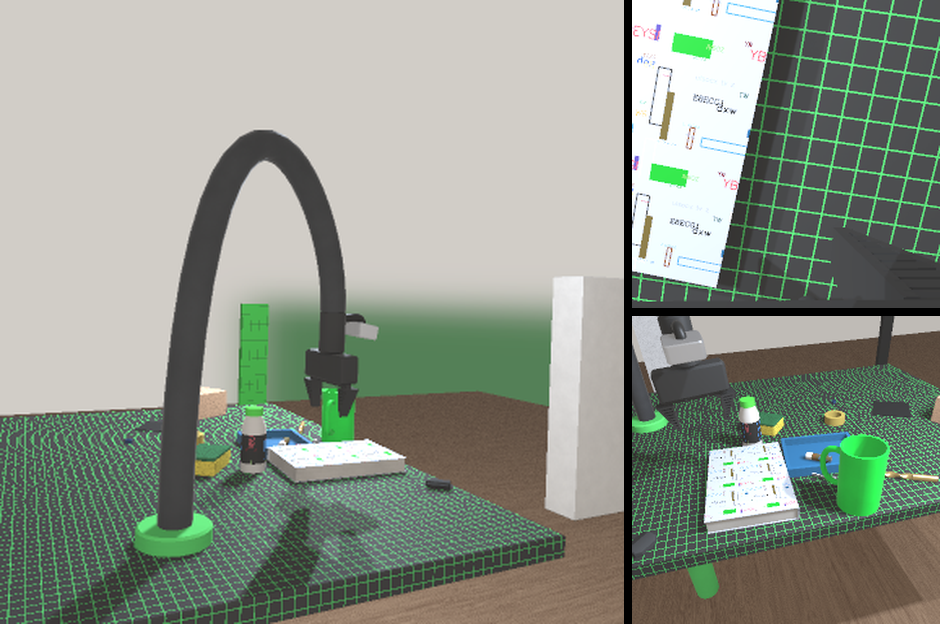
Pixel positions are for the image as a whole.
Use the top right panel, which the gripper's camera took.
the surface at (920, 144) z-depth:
24.4 cm.
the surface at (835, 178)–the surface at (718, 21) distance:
11.0 cm.
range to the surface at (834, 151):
23.8 cm.
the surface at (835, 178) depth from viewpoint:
24.2 cm.
